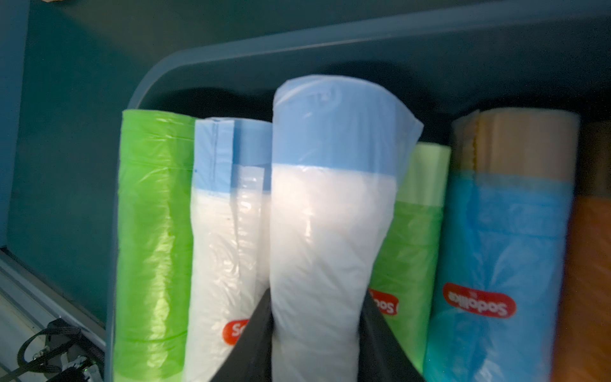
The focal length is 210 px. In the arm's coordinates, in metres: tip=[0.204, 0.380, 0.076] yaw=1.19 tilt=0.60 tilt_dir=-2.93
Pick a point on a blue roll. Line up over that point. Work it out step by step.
Blue roll: pixel (501, 256)
Spot straight below the gripper: (315, 307)
Error right in the picture ≈ 0.072 m
Error up in the picture ≈ 0.024 m
Picture right, in the arm's axes = (cos(yaw), sin(yaw)) = (cos(1.19), sin(1.19)) = (0.372, 0.928)
Picture up, in the arm's axes = (-sin(yaw), cos(yaw)) = (-0.928, 0.372)
Move = error right × picture right + error up × picture up = 0.072 × (0.372, 0.928) + 0.024 × (-0.928, 0.372) = (0.005, 0.076) m
Target = tip + move = (0.204, 0.380) + (0.005, 0.076) = (0.209, 0.456) m
Distance to move = √(0.005² + 0.076²) = 0.076 m
Lined up to begin with (within 0.02 m)? 0.076 ≥ 0.02, so no
